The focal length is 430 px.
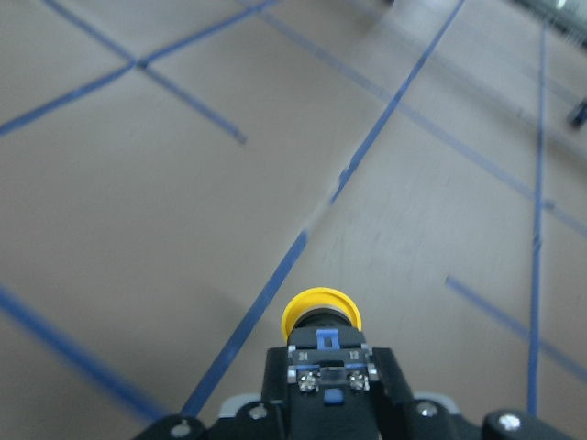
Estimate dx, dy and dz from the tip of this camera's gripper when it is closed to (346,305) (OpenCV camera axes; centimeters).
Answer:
(1.0, -1.9, 3.3)

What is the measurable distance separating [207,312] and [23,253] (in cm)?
12.7

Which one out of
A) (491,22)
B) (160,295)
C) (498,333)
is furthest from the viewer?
(491,22)

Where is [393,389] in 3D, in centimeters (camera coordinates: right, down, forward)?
(2.9, 5.0, 12.6)

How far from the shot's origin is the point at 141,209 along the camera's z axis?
33.6 centimetres

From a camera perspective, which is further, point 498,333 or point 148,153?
point 498,333

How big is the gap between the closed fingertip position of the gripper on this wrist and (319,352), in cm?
2.6

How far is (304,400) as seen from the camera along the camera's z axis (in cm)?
12.3

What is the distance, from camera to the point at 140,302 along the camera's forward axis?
290 millimetres

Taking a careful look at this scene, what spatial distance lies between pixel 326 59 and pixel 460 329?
1.349 ft

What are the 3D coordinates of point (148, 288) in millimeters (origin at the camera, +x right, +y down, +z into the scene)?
(-104, 47, 298)

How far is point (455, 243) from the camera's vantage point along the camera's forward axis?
46.2 cm

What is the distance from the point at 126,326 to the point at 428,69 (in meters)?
0.654

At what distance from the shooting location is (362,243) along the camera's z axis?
408 mm

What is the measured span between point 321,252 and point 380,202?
113 mm

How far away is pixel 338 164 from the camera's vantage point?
469mm

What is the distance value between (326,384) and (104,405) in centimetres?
17.6

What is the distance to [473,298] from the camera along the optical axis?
41.9cm

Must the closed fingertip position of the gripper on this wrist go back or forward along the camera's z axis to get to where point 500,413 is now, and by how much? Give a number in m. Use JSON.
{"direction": "back", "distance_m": 0.053}

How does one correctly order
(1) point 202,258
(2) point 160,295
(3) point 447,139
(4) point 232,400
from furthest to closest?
(3) point 447,139 → (1) point 202,258 → (2) point 160,295 → (4) point 232,400

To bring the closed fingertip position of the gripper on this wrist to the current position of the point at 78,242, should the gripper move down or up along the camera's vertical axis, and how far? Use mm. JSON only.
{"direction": "up", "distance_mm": 43}

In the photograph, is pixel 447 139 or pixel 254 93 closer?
pixel 254 93

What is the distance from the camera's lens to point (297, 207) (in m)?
0.403

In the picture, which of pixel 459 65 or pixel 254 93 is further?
pixel 459 65

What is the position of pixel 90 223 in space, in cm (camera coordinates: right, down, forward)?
(-15.0, 0.1, 31.1)

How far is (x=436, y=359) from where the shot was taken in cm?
35.6

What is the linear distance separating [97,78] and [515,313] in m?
0.472
